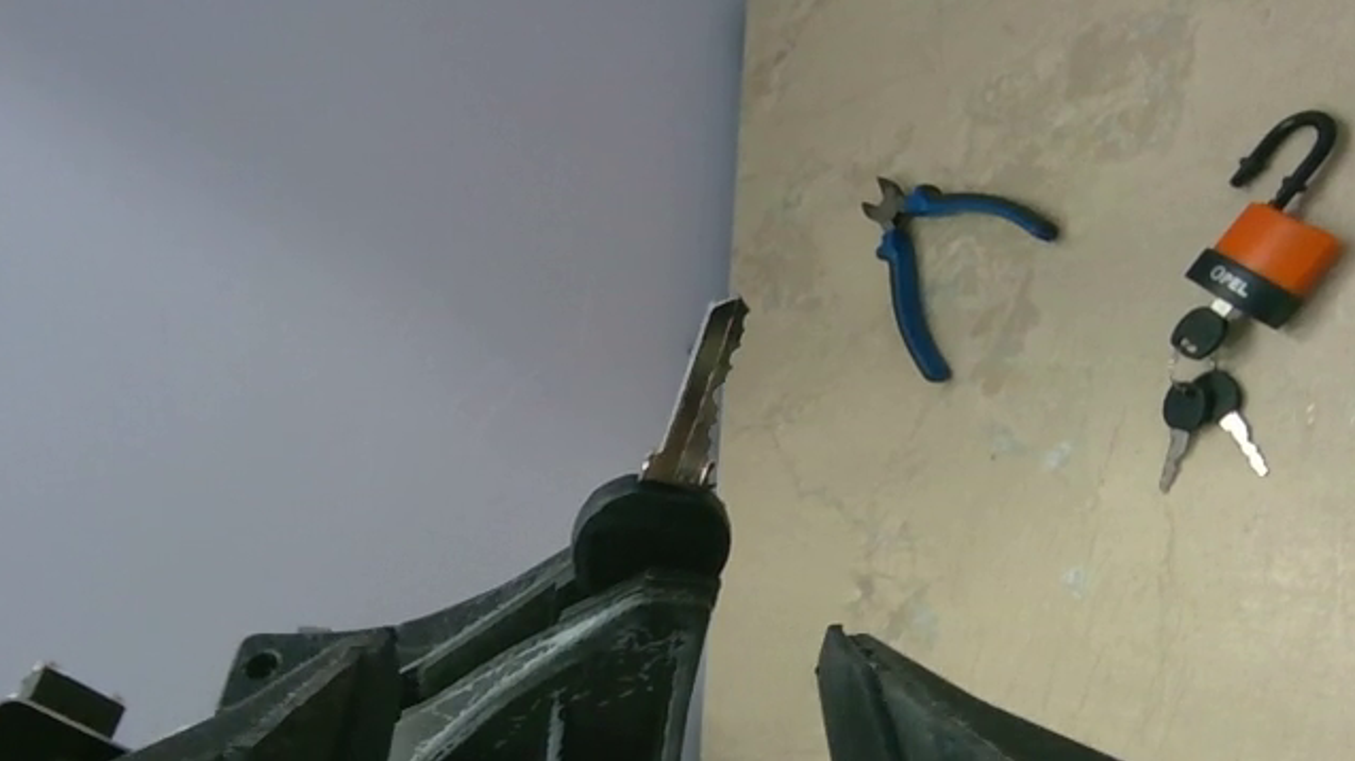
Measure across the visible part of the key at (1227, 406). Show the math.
Real size ≈ 5.2 cm
Opposite edges: (1211, 369), (1257, 475)
Size in the image = sqrt((1257 - 1211)^2 + (475 - 369)^2) = 116 px
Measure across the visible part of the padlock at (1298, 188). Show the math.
Real size ≈ 9.1 cm
Opposite edges: (1240, 312), (1332, 118)
Size in the image = sqrt((1332 - 1240)^2 + (312 - 118)^2) = 215 px
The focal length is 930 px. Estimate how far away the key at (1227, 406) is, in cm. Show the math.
Depth = focal length * real size / size in the image = 930 * 5.2 / 116 = 41.7 cm
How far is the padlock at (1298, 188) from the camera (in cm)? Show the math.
Depth = focal length * real size / size in the image = 930 * 9.1 / 215 = 39.4 cm
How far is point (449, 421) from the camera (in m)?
0.71
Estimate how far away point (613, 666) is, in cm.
16.4
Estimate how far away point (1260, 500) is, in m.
0.41
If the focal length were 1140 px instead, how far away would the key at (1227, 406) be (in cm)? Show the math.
Depth = focal length * real size / size in the image = 1140 * 5.2 / 116 = 51.1 cm
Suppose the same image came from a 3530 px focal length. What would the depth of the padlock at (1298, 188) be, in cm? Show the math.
Depth = focal length * real size / size in the image = 3530 * 9.1 / 215 = 149.4 cm
